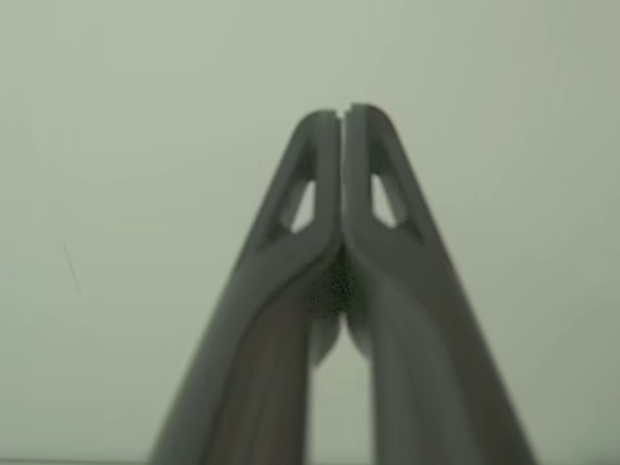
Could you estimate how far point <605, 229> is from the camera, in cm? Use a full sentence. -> Along the camera's viewing axis, point <605, 229> is 87.0 cm out.
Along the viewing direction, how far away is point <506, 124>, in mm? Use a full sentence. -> The distance from the camera to point <506, 124> is 793 mm.
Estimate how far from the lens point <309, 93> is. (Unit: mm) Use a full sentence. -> In this image, the depth of point <309, 93> is roughly 758 mm.
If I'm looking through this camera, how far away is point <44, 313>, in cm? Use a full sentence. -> In this image, the depth of point <44, 313> is roughly 94.2 cm.
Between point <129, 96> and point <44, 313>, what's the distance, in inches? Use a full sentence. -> The distance separating point <129, 96> and point <44, 313> is roughly 12.5 in.
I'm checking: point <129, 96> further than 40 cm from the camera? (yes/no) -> Yes
